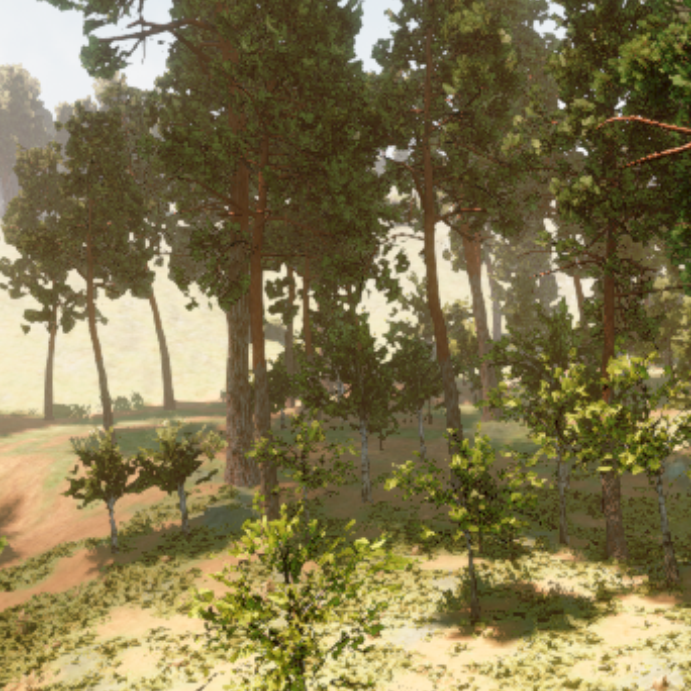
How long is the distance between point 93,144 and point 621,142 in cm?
3869

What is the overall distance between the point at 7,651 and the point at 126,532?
32.1 feet

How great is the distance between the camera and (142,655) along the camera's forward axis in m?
20.0

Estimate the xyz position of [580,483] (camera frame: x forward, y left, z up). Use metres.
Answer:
(34.29, -12.84, -7.37)

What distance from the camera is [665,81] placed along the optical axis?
628 inches

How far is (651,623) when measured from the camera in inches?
686

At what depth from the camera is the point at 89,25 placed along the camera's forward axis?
38839mm

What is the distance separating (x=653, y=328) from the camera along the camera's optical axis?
26.7 metres

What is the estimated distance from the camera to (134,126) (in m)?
59.4

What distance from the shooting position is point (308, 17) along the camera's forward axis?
2814 cm

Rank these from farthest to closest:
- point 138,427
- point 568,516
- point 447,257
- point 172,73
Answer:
point 447,257 > point 138,427 > point 172,73 > point 568,516

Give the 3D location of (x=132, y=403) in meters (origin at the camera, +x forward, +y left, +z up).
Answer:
(66.12, 20.33, -5.29)

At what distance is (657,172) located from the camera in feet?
71.8

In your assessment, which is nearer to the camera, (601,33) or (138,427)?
(601,33)

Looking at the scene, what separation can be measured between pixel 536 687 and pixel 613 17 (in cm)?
2219

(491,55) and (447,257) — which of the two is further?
(447,257)

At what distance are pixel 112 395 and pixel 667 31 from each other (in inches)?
2512

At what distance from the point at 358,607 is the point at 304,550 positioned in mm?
9254

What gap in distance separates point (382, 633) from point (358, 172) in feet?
66.2

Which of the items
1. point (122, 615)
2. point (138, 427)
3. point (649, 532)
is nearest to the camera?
point (122, 615)

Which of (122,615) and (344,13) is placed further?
(344,13)

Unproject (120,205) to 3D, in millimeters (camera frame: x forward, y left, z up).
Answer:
(48490, 16101, 10439)

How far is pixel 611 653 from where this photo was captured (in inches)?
628
